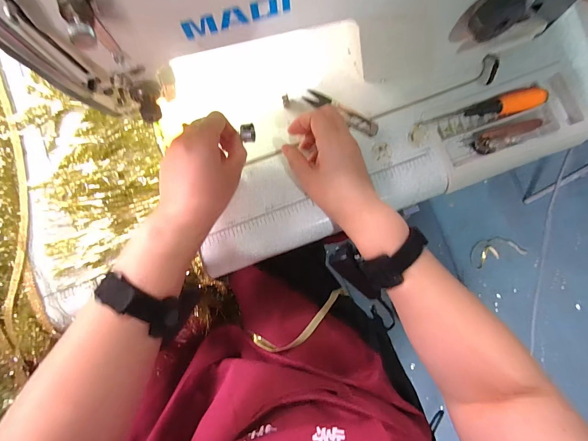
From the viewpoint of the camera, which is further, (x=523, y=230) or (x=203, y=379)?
(x=523, y=230)

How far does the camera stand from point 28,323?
0.35m

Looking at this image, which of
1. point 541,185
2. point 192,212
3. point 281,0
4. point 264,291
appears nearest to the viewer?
point 281,0

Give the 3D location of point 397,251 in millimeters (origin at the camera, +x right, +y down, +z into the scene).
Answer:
(103, 31, 301)

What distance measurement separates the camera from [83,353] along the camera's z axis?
23.5 cm

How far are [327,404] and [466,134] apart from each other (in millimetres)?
364

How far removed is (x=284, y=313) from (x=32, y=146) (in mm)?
399

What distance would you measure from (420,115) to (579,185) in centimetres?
120.2

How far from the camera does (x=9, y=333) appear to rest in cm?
34.8

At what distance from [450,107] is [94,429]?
0.48 meters

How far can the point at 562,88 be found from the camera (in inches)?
14.67

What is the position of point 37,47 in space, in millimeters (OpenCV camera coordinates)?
(-173, -116, 204)

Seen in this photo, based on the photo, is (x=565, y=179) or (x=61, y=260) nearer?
(x=61, y=260)

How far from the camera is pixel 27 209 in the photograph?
373 mm

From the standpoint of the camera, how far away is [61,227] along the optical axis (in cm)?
36.8

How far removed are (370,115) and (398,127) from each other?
0.126ft

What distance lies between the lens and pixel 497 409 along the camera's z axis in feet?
0.88

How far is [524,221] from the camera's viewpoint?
1.01 meters

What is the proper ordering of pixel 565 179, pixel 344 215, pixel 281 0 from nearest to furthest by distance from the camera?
pixel 281 0, pixel 344 215, pixel 565 179

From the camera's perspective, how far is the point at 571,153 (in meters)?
0.85

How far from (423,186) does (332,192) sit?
13.4 cm

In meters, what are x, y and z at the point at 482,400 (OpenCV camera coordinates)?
(0.174, 0.166, 0.281)

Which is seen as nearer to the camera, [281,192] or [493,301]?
[281,192]
